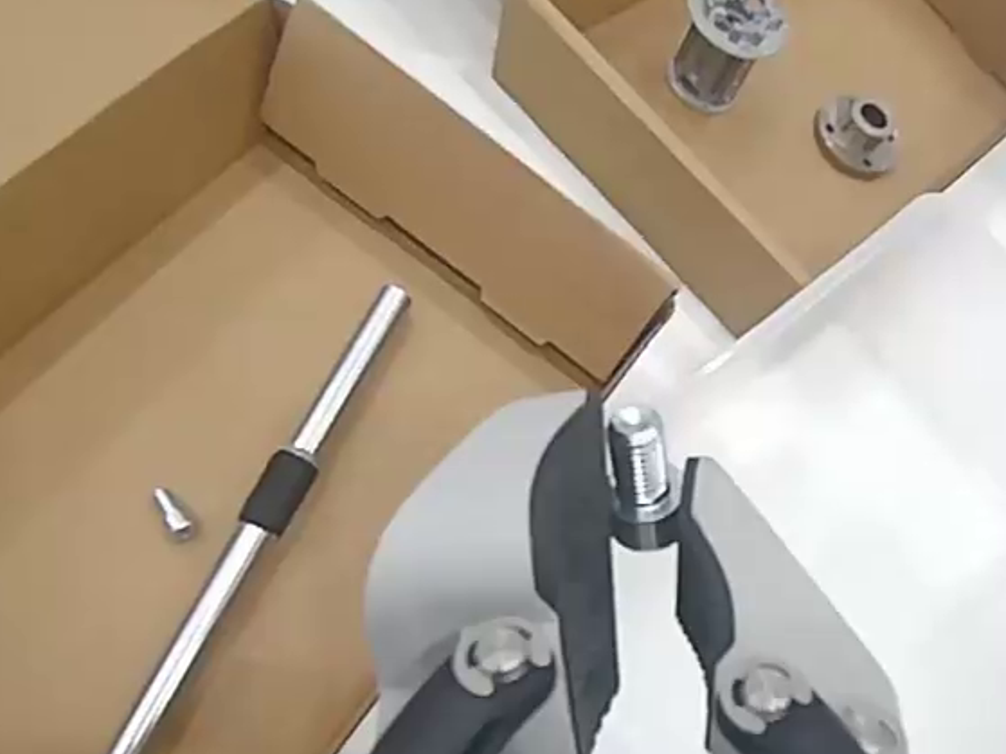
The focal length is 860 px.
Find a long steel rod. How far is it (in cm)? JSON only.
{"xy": [245, 558], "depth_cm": 34.2}
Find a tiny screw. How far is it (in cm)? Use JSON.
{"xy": [175, 513], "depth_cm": 34.1}
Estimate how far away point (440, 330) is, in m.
0.411
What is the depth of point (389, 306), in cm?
39.1
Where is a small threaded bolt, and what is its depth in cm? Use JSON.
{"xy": [639, 477], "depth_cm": 13.3}
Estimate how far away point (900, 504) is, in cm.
46.4
